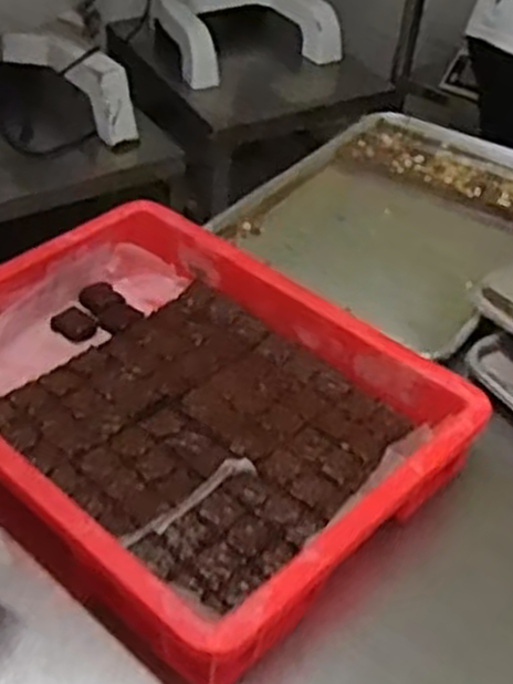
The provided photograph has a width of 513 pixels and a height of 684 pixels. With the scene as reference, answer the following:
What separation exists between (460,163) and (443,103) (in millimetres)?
1053

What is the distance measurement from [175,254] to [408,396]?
31.5cm

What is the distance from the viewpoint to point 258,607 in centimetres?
56.0

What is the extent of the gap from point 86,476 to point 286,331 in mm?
253

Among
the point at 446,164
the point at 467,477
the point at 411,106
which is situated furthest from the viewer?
the point at 411,106

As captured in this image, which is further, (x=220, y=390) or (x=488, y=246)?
(x=488, y=246)

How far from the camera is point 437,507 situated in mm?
724

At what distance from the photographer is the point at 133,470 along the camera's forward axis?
2.324ft

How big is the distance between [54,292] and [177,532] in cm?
32.8

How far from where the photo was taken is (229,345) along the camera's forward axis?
838 mm

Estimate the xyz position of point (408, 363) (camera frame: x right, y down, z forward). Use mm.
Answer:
(133, 20, 767)

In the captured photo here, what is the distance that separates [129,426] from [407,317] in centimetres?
34.3

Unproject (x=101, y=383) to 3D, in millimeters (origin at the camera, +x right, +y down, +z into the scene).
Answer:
(-147, 39, 790)

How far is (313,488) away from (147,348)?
22.8 cm

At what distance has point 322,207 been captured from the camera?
106.8 centimetres

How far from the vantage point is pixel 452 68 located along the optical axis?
2.08 m

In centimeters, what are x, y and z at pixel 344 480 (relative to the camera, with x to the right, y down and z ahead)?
(7.4, 11.7, 71.4)

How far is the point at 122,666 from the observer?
1.945 feet

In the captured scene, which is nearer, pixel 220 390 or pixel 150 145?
pixel 220 390

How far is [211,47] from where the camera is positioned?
206.0 centimetres

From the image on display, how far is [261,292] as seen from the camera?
84.1 centimetres

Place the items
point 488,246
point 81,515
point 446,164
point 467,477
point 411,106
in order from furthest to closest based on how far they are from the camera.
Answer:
1. point 411,106
2. point 446,164
3. point 488,246
4. point 467,477
5. point 81,515
